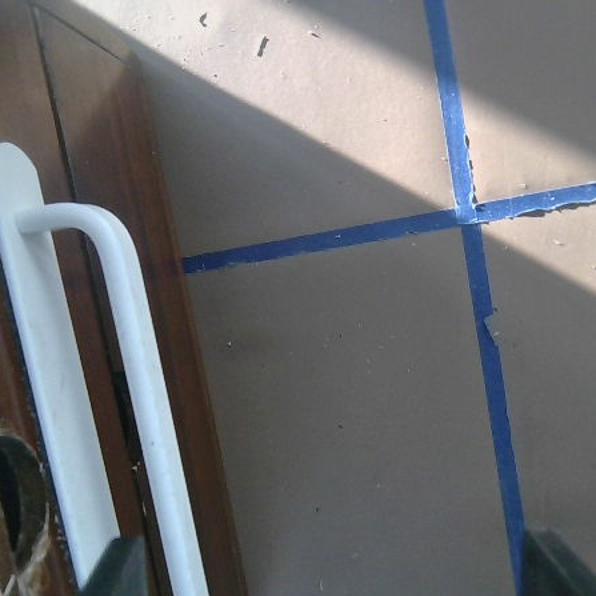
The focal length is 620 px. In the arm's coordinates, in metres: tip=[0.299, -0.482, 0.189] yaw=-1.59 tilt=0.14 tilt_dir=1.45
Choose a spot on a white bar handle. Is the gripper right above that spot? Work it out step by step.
White bar handle: pixel (23, 220)
Going straight down, the gripper lands at: (353, 393)
Gap right in the image ≈ -0.092 m
Gap up in the image ≈ 0.087 m
Image right, in the arm's axes = (cos(yaw), sin(yaw)) = (cos(-1.59), sin(-1.59)) = (-0.019, -1.000)
Image up, in the arm's axes = (-sin(yaw), cos(yaw)) = (1.000, -0.019)
Move = gap right × image right + gap up × image up = -0.092 × (-0.019, -1.000) + 0.087 × (1.000, -0.019) = (0.089, 0.090) m
Goal = tip + move = (0.299, -0.482) + (0.089, 0.090) = (0.388, -0.392) m
Length of the move = √(0.089² + 0.090²) = 0.127 m
Lined up (within 0.02 m)? 0.127 ≥ 0.02, so no
